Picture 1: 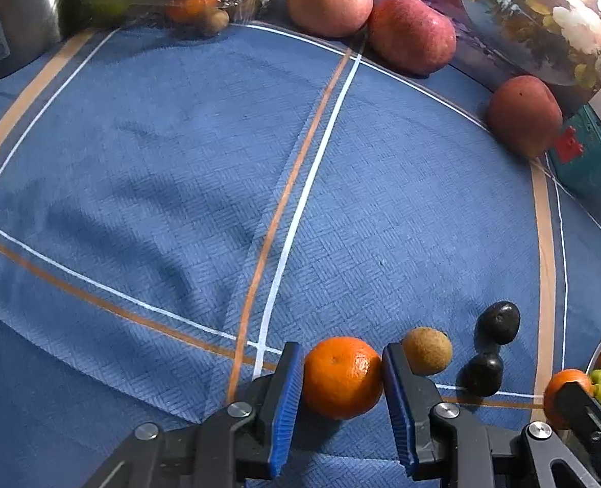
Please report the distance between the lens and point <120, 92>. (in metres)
roughly 0.168 m

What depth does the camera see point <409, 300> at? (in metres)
roughly 0.163 m

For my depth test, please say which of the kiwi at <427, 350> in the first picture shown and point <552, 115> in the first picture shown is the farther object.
point <552, 115> in the first picture shown

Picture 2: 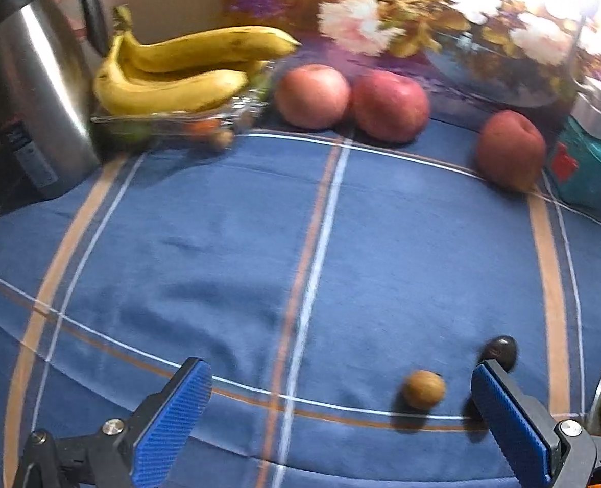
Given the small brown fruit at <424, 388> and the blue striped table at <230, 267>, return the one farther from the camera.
the blue striped table

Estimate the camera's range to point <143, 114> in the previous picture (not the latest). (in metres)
roughly 0.166 m

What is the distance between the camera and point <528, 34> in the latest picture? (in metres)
roughly 0.211 m

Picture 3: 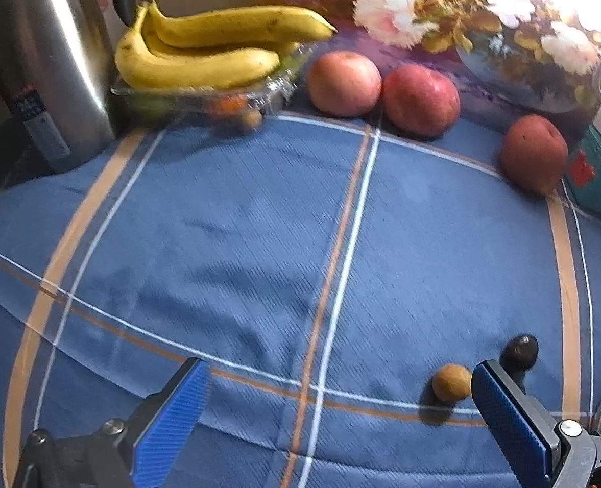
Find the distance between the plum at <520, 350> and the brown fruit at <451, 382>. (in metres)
roughly 0.063 m

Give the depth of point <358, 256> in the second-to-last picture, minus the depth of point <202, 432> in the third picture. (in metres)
0.070 m

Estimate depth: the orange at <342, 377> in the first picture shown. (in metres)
roughly 0.110 m

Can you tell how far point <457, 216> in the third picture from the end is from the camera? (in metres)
roughly 0.192 m

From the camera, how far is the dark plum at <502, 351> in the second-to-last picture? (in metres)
roughly 0.167 m

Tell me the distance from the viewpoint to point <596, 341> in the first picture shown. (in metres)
roughly 0.196 m

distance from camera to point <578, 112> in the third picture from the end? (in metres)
roughly 0.224 m

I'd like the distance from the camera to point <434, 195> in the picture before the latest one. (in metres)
roughly 0.259 m

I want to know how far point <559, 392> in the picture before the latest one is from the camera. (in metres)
roughly 0.160 m

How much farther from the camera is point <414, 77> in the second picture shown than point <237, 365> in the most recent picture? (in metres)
0.117 m

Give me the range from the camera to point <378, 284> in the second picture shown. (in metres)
roughly 0.216 m

